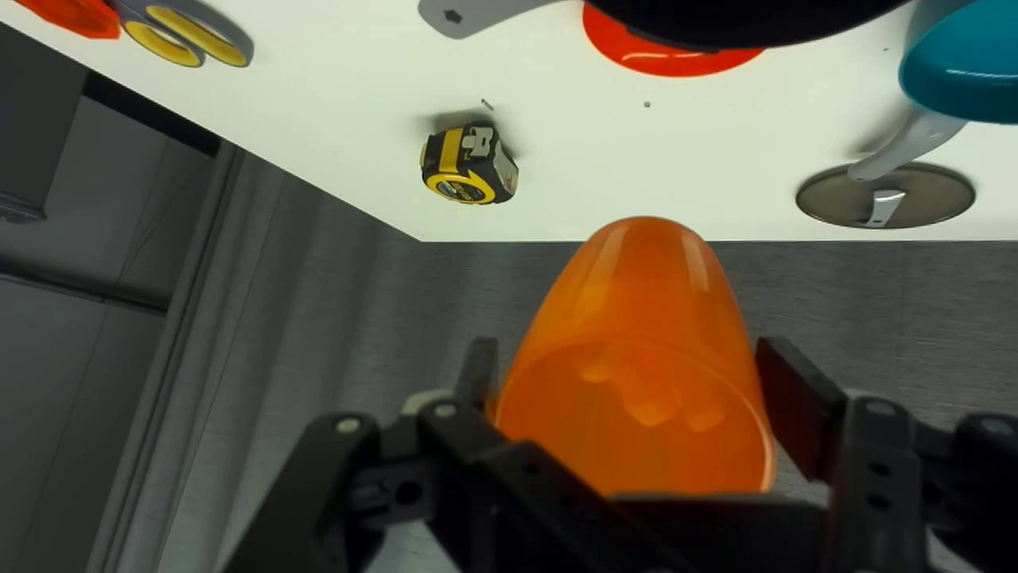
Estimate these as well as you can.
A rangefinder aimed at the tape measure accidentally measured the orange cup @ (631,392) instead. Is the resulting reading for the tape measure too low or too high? Too low.
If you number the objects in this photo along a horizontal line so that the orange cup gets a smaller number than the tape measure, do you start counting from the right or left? Right.
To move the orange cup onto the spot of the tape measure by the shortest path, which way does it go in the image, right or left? Left.
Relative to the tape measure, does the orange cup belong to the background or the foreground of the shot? The foreground.
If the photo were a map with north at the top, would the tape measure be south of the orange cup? No.
